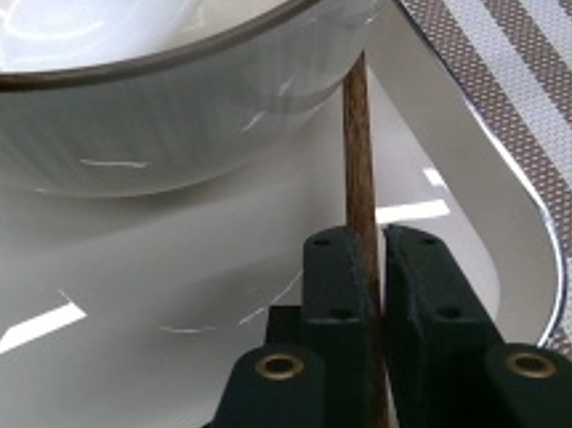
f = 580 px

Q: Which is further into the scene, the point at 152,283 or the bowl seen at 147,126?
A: the point at 152,283
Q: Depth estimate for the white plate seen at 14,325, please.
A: 12.8 centimetres
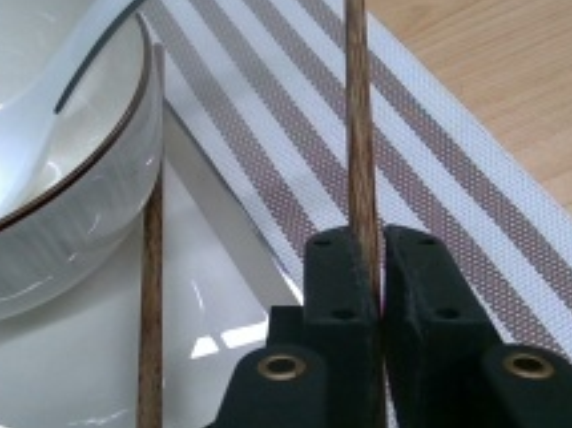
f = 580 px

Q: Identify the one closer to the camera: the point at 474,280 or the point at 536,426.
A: the point at 536,426
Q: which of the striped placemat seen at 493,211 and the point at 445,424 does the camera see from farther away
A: the striped placemat seen at 493,211
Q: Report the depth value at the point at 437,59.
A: 25.4 centimetres
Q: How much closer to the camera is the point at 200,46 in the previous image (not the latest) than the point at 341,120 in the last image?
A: 15.9 centimetres
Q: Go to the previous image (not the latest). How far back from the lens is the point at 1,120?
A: 7.8 centimetres
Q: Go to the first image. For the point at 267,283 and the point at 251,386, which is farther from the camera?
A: the point at 267,283
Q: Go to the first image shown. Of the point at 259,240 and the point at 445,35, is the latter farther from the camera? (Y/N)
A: Y
